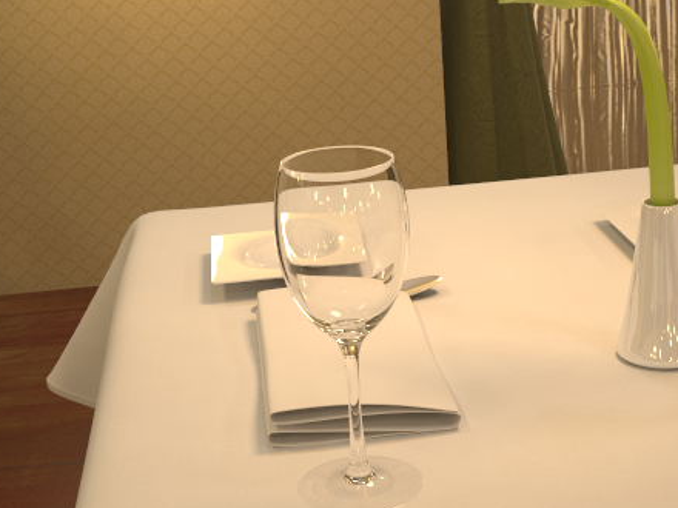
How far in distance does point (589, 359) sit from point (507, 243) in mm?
325

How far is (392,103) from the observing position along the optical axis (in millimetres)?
3729

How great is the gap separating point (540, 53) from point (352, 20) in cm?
55

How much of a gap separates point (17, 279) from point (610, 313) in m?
2.80

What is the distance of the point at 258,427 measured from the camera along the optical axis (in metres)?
1.04

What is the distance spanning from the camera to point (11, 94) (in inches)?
143

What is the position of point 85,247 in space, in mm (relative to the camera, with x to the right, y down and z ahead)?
(-701, -20, 3769)

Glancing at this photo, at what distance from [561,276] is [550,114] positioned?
259 cm

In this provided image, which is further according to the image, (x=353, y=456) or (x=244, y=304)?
(x=244, y=304)

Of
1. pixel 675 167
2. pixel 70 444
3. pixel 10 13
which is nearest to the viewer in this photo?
pixel 675 167

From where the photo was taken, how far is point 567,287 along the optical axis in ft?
4.22

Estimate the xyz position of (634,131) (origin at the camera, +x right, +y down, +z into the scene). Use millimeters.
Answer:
(862, -359, 3994)

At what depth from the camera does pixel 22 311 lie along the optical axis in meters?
3.64

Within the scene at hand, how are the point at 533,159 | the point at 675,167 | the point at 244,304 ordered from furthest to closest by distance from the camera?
the point at 533,159, the point at 675,167, the point at 244,304

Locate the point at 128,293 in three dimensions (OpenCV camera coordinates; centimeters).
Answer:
(-21, 4, 136)

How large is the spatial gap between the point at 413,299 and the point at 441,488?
38cm

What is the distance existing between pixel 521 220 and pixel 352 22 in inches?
88.0

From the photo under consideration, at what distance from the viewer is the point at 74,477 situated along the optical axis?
8.78 ft

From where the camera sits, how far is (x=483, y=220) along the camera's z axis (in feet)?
4.96

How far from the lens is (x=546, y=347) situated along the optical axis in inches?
45.2

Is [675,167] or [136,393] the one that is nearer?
[136,393]

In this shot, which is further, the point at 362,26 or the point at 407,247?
the point at 362,26

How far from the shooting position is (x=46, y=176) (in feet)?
12.1
